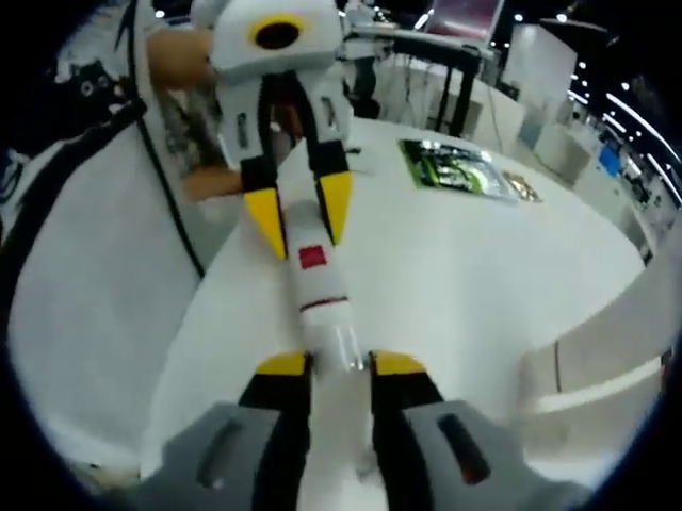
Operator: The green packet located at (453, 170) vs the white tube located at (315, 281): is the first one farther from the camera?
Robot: Yep.
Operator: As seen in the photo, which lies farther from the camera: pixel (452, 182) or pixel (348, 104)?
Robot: Pixel (452, 182).
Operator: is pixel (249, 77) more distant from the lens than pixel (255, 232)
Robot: Nope.
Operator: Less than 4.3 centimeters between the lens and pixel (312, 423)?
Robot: Nope.
